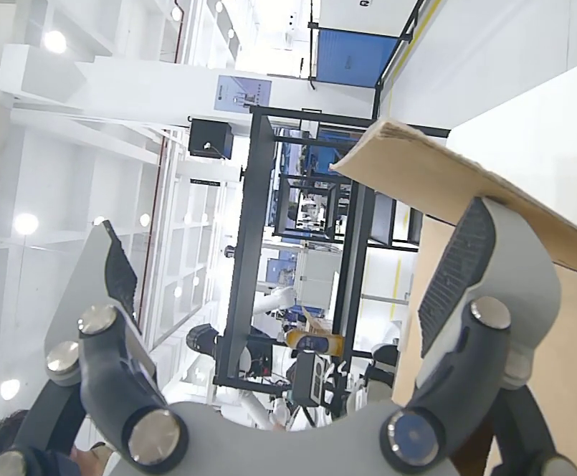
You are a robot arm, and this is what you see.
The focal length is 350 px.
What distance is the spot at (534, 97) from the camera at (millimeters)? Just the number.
439

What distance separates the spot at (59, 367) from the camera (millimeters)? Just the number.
81

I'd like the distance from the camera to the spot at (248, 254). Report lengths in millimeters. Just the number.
1026

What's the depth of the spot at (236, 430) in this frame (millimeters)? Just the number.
67

